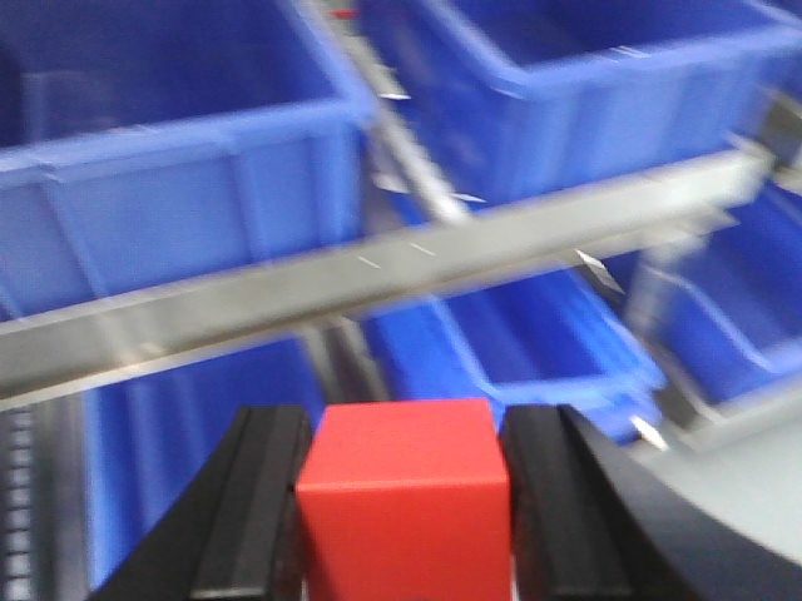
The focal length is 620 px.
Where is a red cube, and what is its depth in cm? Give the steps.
Pixel: (402, 488)
Endpoints: (298, 500), (509, 500)
Size in pixels = 509 - 298 = 211 px
Physical size ≈ 3.3 cm
Distance from the camera = focal length · physical size / size in pixels = 620 · 3.3 / 211 = 9.7 cm
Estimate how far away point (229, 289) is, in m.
0.593
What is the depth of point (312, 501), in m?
0.096
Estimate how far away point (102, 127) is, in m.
0.772
